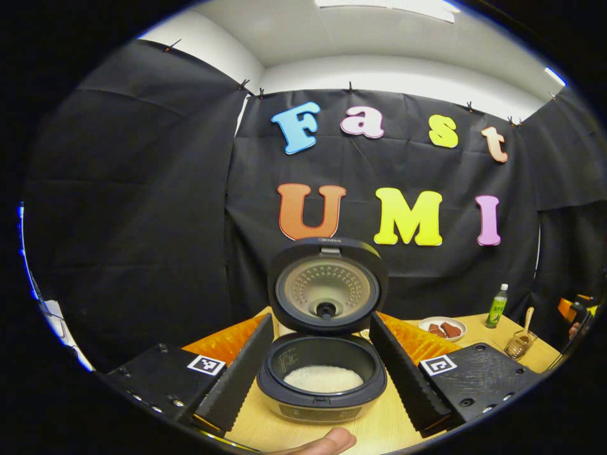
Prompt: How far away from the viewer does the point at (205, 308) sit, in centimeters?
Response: In this image, the depth of the point at (205, 308) is roughly 83.7 cm.

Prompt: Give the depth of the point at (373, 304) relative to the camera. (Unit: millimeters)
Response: From the viewpoint of this photo, the point at (373, 304) is 350 mm away.

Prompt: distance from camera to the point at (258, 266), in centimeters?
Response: The depth of the point at (258, 266) is 94.5 cm.

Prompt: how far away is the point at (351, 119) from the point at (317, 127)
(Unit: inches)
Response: The segment joining the point at (317, 127) and the point at (351, 119) has a length of 7.4 in.

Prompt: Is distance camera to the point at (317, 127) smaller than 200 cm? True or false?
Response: true

